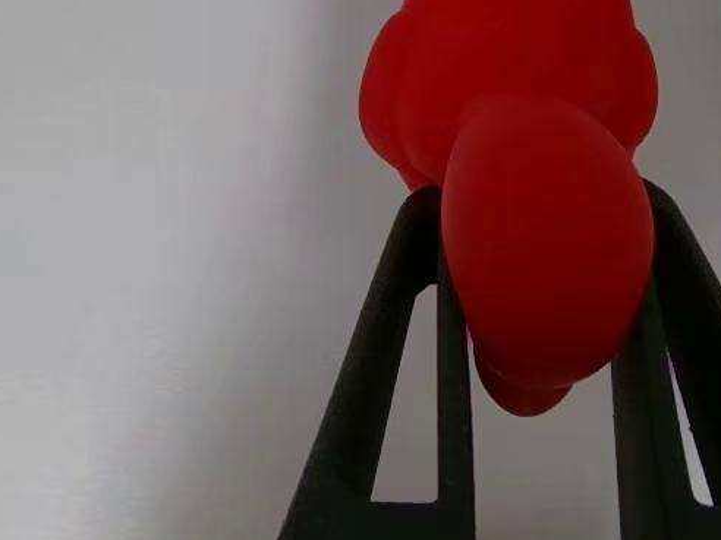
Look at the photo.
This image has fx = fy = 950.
Given 20 in, is point <8, 394> nearer the camera than that? Reply YES or NO.

YES

What's the camera's distance to point <663, 160> in inches?

7.8

How far into the scene is point <27, 464>, counting from the camera in inches?

8.1

Find the depth of point <175, 353>. (Unit: inches)

8.0

How far does point <44, 177> lie from the point of view of this shot in inches?

7.8

what is distance of point <163, 337> to the camera
(Unit: inches)

8.0

What's the z-distance of point <245, 240> from the camera in inches?

7.9

I need the actual distance from point <663, 160> to point <163, 337>, not the on-screen one. (Unit: inches)

4.4

